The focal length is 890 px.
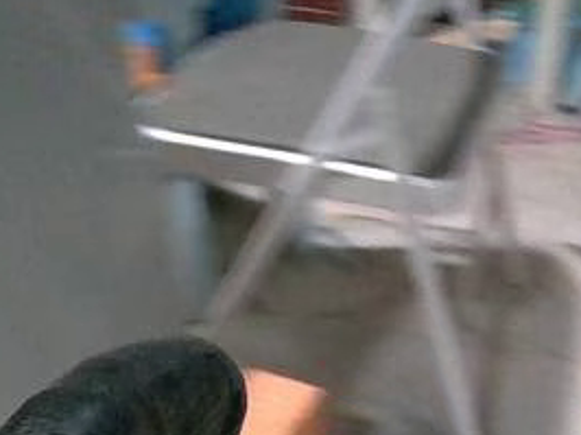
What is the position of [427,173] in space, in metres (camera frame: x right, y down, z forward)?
(0.142, -0.045, 0.929)

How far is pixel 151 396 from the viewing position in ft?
0.265

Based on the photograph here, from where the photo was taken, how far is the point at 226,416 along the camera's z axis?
0.099 metres

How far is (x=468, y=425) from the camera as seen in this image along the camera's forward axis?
41.71 inches

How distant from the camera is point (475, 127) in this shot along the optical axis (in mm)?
1020

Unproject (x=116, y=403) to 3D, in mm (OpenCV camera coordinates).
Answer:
(-14, 15, 75)

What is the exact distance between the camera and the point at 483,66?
1.144 m

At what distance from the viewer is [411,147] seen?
3.150 ft

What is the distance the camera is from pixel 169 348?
0.093 m

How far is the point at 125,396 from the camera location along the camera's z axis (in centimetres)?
7.7

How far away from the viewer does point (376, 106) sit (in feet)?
2.864
